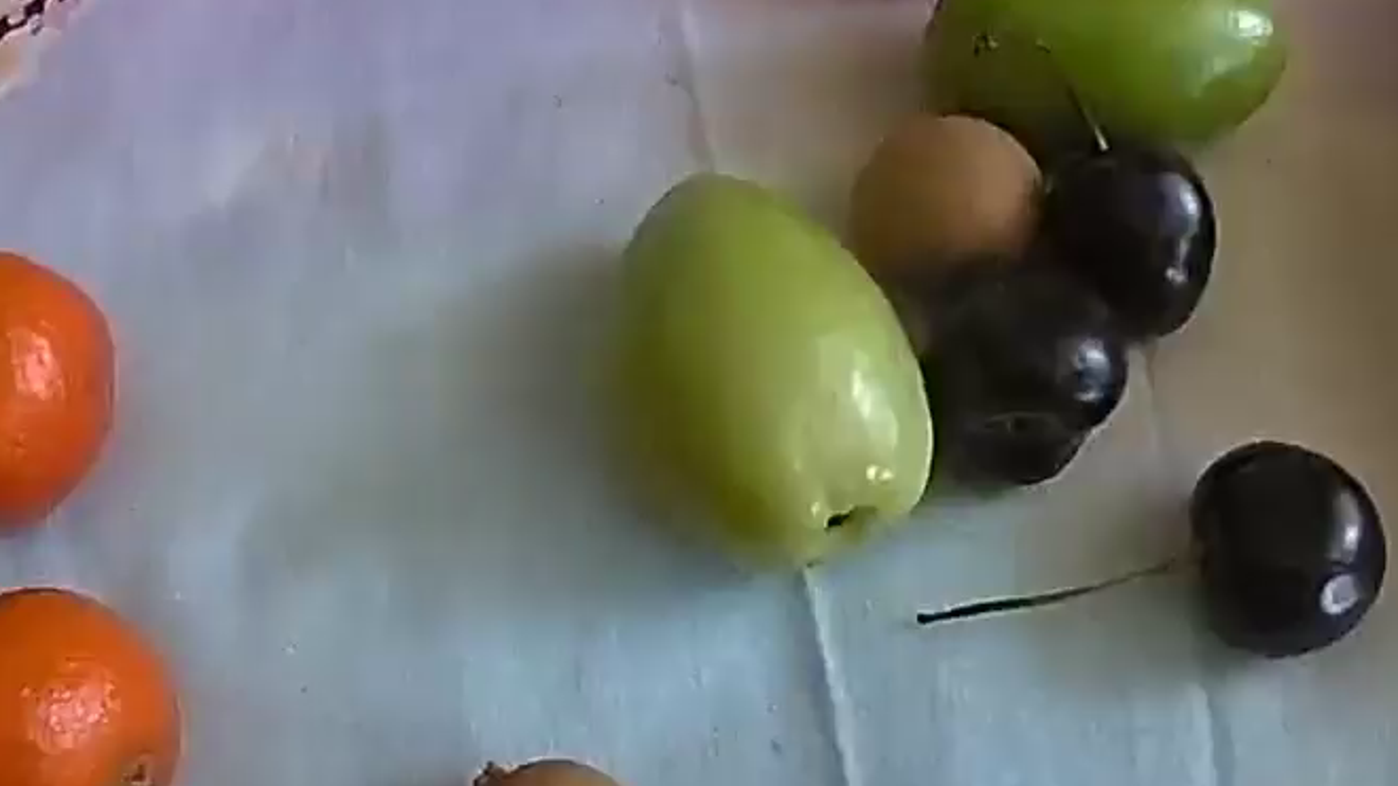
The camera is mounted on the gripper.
open gripper how much for the pale green oval fruit located at <772, 409> in cm? Roughly is fine.
Answer:
4
Estimate how far from the lens the pale green oval fruit located at <772, 409> is. (Unit: cm) Roughly is fine.
Answer:
14
